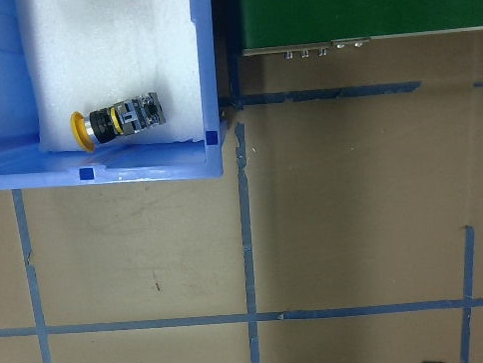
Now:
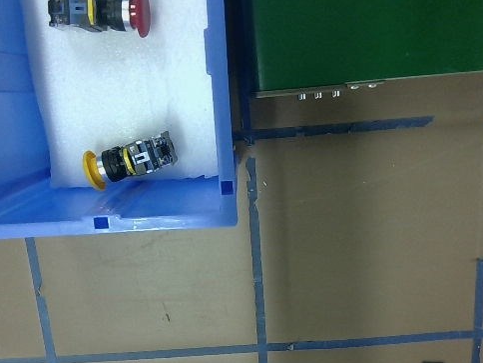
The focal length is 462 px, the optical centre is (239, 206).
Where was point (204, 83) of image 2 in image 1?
[191, 45]
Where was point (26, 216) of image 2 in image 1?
[12, 170]
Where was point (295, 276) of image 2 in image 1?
[285, 244]
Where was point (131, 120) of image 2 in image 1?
[119, 82]
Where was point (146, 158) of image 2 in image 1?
[133, 117]
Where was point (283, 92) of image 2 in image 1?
[270, 50]
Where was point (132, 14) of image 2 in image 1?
out of view
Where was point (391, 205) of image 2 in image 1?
[380, 171]
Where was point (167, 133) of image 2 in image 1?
[155, 94]
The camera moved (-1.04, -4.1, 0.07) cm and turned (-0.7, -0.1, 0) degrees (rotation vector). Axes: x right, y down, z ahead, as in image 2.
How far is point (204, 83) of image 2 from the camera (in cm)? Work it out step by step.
In image 1: (191, 45)
Lens distortion: small
Without the rotation = (191, 45) rotated by (0.7, 0.1, 0) degrees = (192, 39)
Shift in y = 39 - 83 = -44 px
Pixels from centre = 39 - 206 = -167 px
Depth = (focal length * move down - pixels from centre * move ahead) / shift = (462 * (-4.1) - (-167) * 0.07) / (-44) = (-1894.2 - (-11.69)) / (-44) = -1882.51 / (-44) = 42.8 cm
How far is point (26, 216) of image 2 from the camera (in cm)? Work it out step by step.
In image 1: (12, 170)
Lens distortion: small
Without the rotation = (12, 170) rotated by (0.7, 0.1, 0) degrees = (13, 164)
Shift in y = 164 - 216 = -52 px
Pixels from centre = 164 - 206 = -42 px
Depth = (focal length * move down - pixels from centre * move ahead) / shift = (462 * (-4.1) - (-42) * 0.07) / (-52) = (-1894.2 - (-2.94)) / (-52) = -1891.26 / (-52) = 36.4 cm
